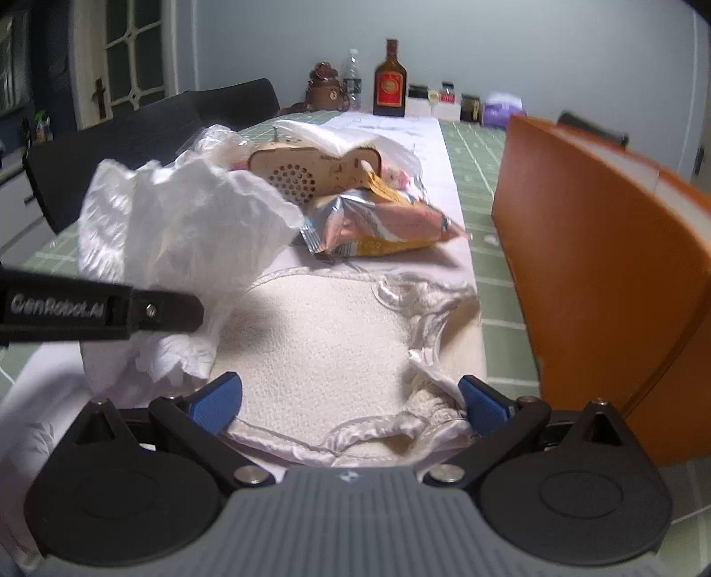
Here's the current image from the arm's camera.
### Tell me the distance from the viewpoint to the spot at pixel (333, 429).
13.5 centimetres

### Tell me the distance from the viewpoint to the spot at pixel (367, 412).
14.6 centimetres

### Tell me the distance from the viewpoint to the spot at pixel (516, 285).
22.6 centimetres

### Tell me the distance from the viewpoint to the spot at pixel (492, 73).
84.2 centimetres

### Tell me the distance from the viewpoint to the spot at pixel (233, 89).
72.8 centimetres

